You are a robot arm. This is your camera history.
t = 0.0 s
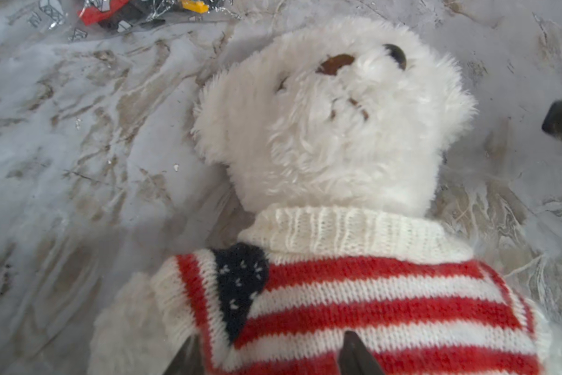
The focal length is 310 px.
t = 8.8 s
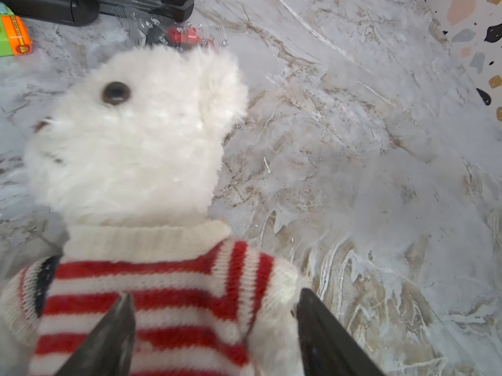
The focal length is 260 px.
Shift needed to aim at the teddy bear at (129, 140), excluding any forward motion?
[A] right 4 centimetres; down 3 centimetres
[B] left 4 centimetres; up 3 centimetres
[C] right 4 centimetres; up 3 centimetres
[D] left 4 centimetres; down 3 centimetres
B
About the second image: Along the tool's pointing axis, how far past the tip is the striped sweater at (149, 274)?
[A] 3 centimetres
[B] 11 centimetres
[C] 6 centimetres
A
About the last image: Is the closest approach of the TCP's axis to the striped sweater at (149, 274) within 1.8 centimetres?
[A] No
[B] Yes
A
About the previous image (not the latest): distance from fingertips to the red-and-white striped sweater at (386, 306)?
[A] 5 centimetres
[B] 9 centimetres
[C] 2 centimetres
A
